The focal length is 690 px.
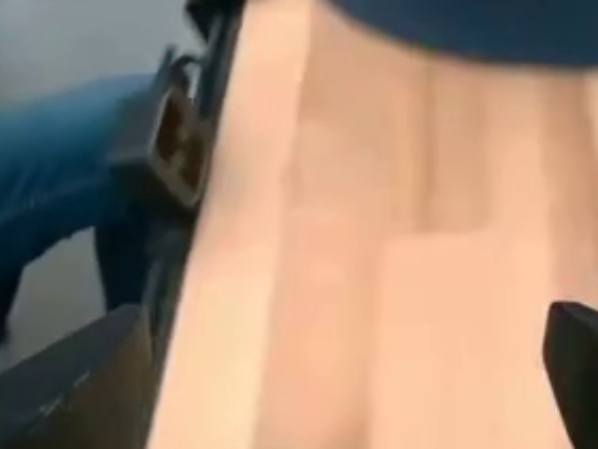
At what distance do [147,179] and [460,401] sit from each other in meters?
0.16

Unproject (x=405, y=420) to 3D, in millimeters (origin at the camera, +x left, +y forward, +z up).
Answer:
(-39, 254, -72)

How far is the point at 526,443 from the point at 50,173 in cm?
52.5

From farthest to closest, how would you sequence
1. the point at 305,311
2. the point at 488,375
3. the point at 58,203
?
the point at 58,203 → the point at 305,311 → the point at 488,375

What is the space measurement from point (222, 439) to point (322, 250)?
90 millimetres

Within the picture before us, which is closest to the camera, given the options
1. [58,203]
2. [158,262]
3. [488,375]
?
[488,375]

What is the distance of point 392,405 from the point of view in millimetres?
259

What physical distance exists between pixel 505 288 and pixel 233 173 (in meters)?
0.14

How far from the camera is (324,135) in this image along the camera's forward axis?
1.118 ft

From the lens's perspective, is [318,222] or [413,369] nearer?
[413,369]

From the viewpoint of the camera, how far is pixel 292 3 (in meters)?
0.40

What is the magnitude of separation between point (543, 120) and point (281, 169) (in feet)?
0.40

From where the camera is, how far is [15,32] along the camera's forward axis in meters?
2.03

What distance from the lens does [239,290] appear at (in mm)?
305

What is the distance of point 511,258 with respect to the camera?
27.6 centimetres

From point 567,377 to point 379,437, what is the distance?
0.535ft

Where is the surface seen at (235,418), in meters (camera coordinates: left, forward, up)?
(0.026, 0.274, -0.077)

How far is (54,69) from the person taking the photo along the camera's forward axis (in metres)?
1.87

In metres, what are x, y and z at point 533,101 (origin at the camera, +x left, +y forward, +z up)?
(-0.107, 0.315, 0.056)

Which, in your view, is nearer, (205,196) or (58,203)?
(205,196)

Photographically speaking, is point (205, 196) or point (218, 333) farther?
point (205, 196)

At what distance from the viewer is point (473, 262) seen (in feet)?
0.92

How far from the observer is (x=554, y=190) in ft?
0.94
